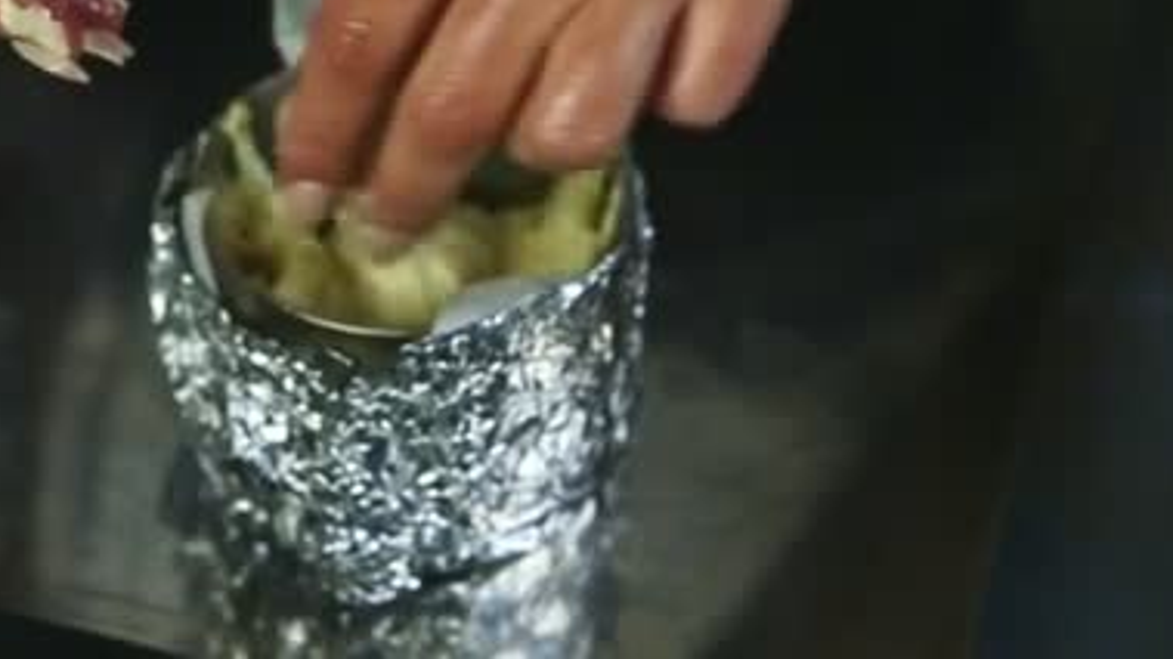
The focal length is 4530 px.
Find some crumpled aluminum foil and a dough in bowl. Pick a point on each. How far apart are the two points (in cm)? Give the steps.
Crumpled aluminum foil: pixel (410, 413), depth ≈ 105.9 cm
Dough in bowl: pixel (419, 267), depth ≈ 109.1 cm
Difference across the image ≈ 3.3 cm
Depth difference = 109.1 - 105.9 = 3.2 cm
Straight-line distance = √(difference across the image² + depth difference²) = √(3.3² + 3.2²) = 4.6 cm
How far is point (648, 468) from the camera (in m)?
1.157
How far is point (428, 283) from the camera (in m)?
1.090
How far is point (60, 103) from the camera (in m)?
1.276
